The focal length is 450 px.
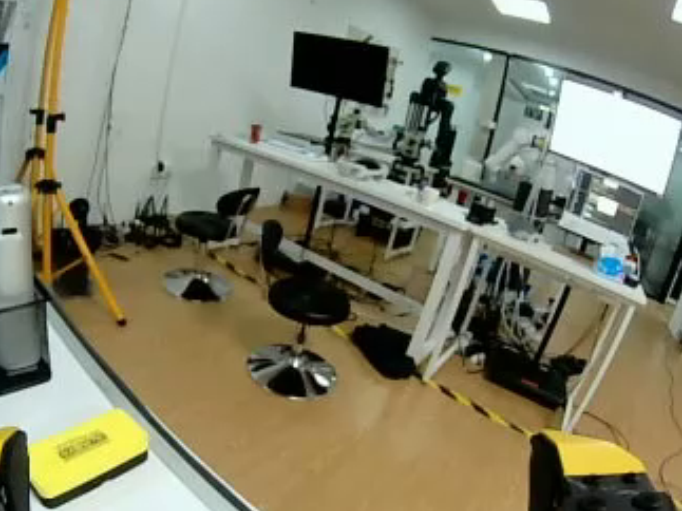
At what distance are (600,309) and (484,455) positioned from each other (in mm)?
2863

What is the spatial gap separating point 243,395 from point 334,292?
53.9 centimetres

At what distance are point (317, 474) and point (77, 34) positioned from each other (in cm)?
249.8

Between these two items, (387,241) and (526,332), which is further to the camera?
(387,241)

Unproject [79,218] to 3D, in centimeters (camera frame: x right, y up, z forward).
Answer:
(-125.7, 17.7, 188.2)

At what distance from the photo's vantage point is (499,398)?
1982 millimetres

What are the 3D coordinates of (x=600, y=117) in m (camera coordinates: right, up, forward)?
(1.192, 0.602, 1.697)

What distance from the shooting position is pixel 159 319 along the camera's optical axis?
190.2 cm

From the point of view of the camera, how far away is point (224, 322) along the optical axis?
6.725 feet

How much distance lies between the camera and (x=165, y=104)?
105.40 inches

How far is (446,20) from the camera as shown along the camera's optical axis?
5.338 m

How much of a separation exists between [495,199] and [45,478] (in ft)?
10.239

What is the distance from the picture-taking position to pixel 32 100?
1864 millimetres

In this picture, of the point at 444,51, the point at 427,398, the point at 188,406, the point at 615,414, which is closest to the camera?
the point at 188,406

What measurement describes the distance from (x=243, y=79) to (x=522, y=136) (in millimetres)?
2082

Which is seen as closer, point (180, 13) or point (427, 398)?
point (427, 398)

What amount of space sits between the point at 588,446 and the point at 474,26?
20.423 ft

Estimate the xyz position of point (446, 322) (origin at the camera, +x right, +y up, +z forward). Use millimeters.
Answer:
(490, -304, 2003)

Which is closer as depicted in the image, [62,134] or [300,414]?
[300,414]

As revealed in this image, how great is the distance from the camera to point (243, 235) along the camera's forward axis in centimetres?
318.5

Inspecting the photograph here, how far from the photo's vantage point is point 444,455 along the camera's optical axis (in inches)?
60.51

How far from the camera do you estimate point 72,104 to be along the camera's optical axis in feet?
6.941

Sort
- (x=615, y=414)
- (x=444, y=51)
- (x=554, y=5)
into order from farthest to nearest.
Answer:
(x=444, y=51), (x=554, y=5), (x=615, y=414)
